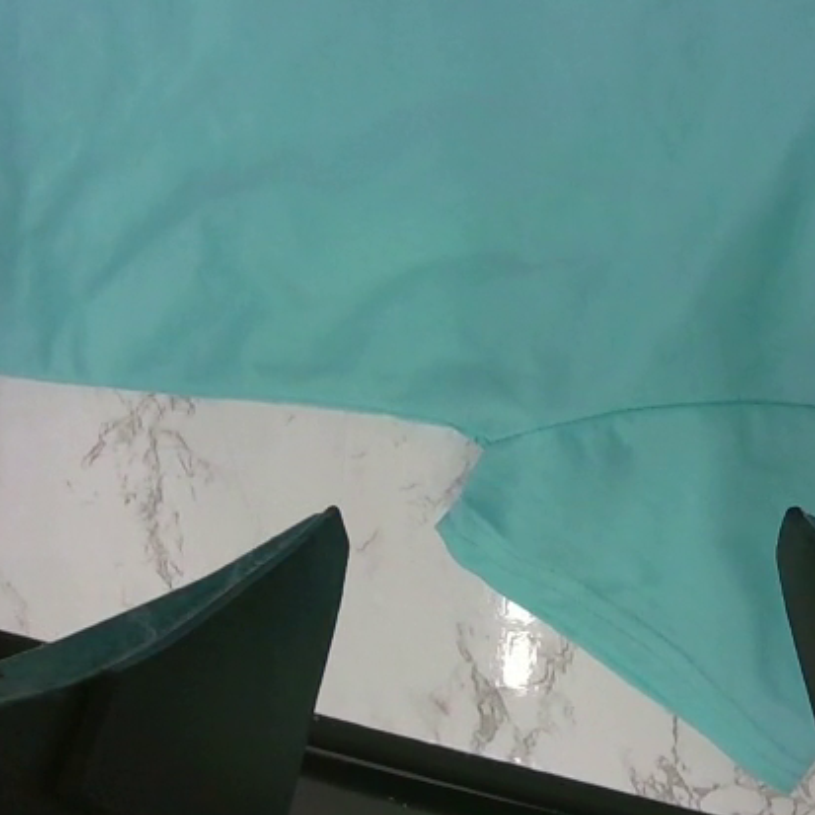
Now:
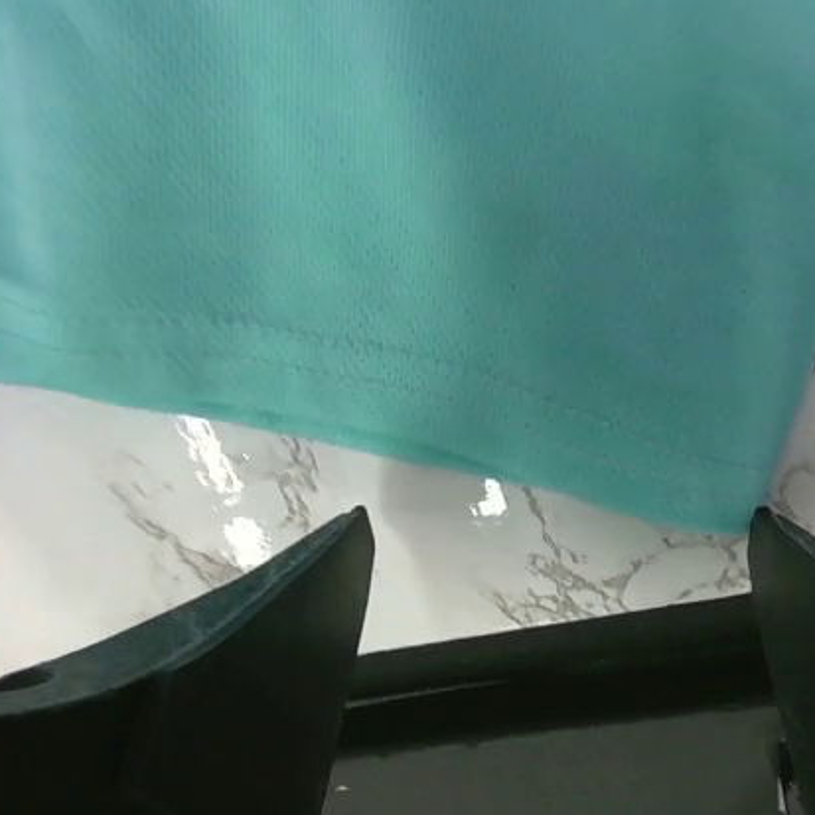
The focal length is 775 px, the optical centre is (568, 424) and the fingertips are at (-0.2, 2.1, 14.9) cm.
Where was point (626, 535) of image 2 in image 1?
[717, 764]
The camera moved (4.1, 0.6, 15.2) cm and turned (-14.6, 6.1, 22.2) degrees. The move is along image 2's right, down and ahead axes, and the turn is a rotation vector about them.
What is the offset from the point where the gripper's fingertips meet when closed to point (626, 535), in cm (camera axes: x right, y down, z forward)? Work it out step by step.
In image 1: (717, 764)
Lens distortion: small
Without the rotation = (717, 764) rotated by (14.6, -6.1, -22.2) degrees = (699, 490)
Parallax in x = 699 - 626 = 73 px
Pixels from centre = 699 - 568 = 131 px
Depth = (focal length * move right - pixels from centre * move ahead) / parallax = (775 * 4.1 - 131 * 15.2) / 73 = (3177.5 - 1991.2) / 73 = 1186.3 / 73 = 16.3 cm
Right of the camera = (x - centre x) * depth / focal length = (626 - 568) * 16.3 / 775 = 1.2 cm
Down from the camera = (y - centre y) * depth / focal length = (535 - 424) * 16.3 / 775 = 2.3 cm
From the fingertips = (right, down, depth) - fingertips = (1.2, 2.3, 16.3) - (-0.2, 2.1, 14.9) = (1.4, 0.2, 1.4) cm
Would closing now pinch that exact spot? maybe
